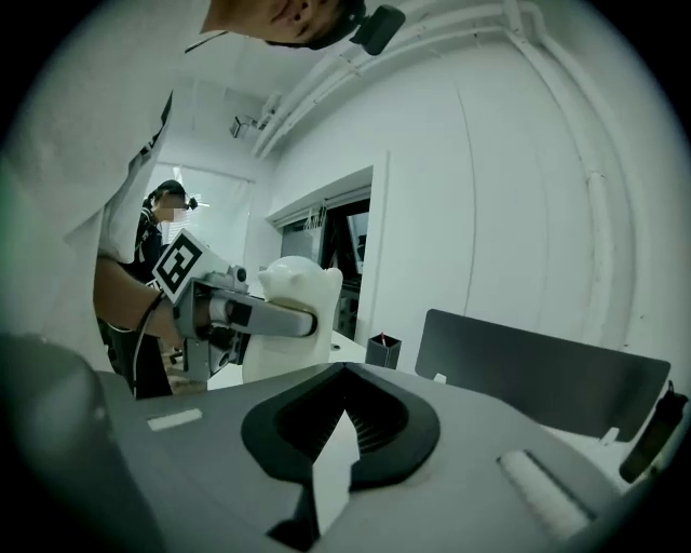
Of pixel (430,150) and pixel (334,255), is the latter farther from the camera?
Yep.
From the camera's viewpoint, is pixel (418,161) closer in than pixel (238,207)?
Yep.
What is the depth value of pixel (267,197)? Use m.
About 2.10 metres.
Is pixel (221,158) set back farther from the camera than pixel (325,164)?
Yep.
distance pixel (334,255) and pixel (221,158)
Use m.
About 2.11 metres.
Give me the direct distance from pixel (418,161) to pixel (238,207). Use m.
About 2.28 metres.
